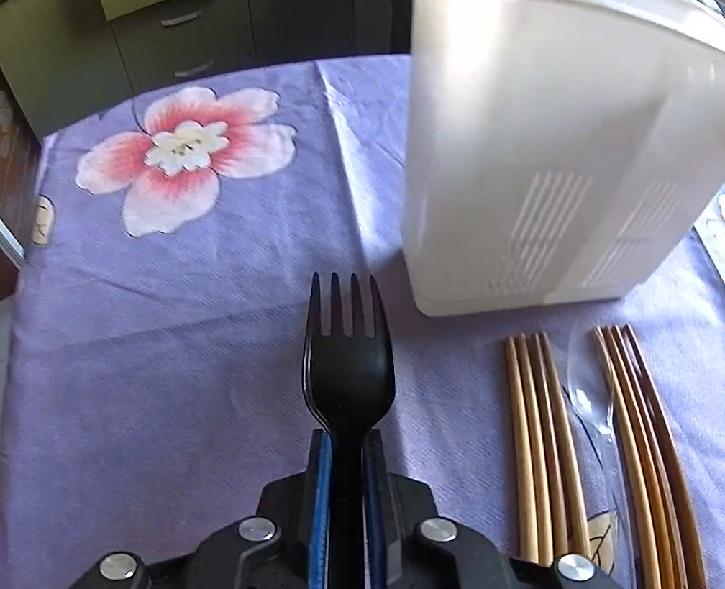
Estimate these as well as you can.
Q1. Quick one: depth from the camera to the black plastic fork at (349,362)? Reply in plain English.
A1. 12.1 cm, roughly.

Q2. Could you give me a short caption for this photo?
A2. A gripper holds a utensil above a table with a floral cloth, chopsticks and a pale plastic container.

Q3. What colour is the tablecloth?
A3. Purple, with a pink and white flower

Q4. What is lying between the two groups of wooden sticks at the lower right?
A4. It is a clear plastic spoon.

